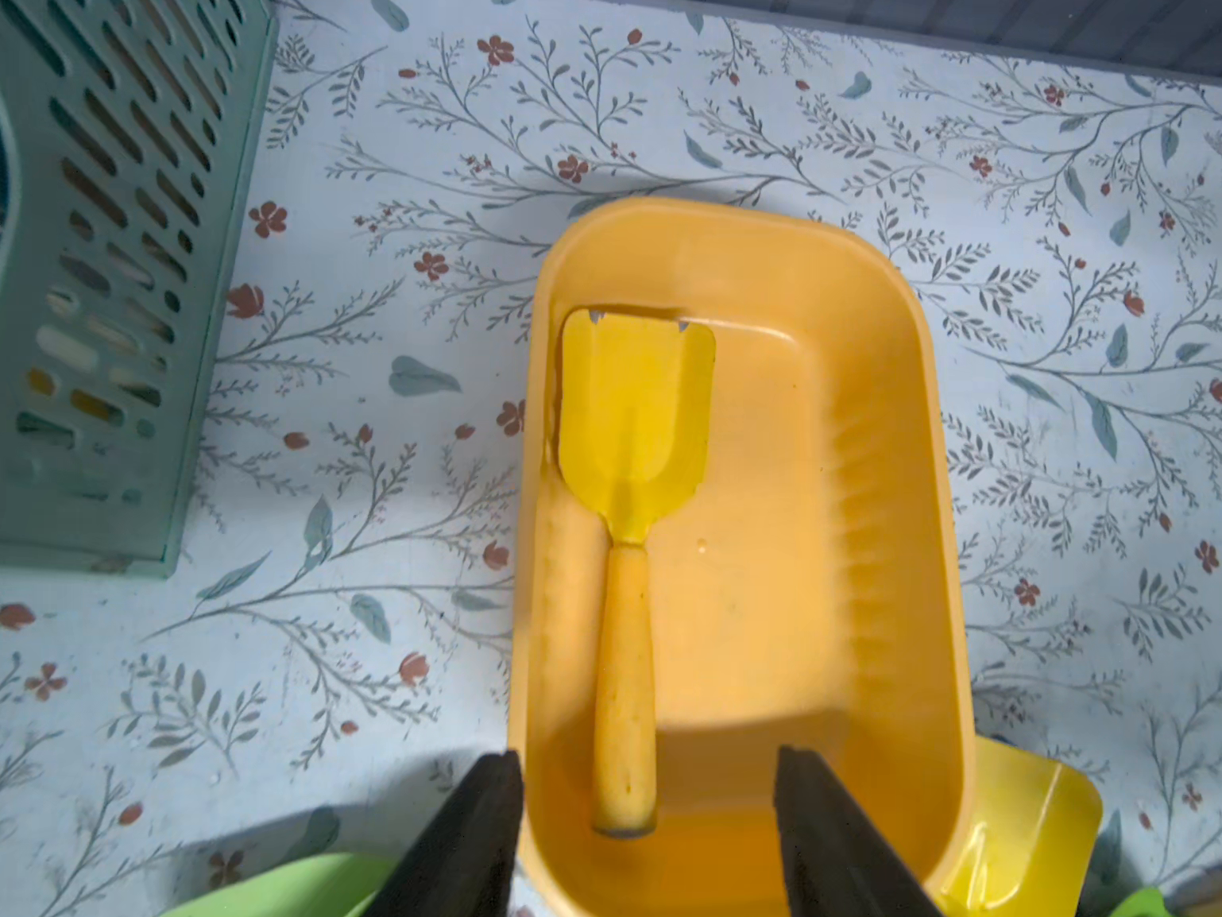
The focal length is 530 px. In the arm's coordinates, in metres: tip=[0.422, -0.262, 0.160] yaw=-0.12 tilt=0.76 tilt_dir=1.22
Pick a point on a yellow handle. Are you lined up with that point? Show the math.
Yellow handle: pixel (623, 680)
Spot straight below the gripper: (570, 693)
Error right in the picture: about 0.018 m
Error up in the picture: about 0.007 m
Picture right, in the arm's axes = (cos(yaw), sin(yaw)) = (cos(-0.12), sin(-0.12)) = (0.993, -0.120)
Picture up, in the arm's axes = (-sin(yaw), cos(yaw)) = (0.120, 0.993)
Move = error right * picture right + error up * picture up = 0.018 * (0.993, -0.120) + 0.007 * (0.120, 0.993) = (0.019, 0.005) m
Goal = tip + move = (0.422, -0.262) + (0.019, 0.005) = (0.441, -0.257) m
Length of the move = sqrt(0.019^2 + 0.005^2) = 0.01965 m
Lined up (within 0.02 m)? 0.01965 < 0.02, so yes
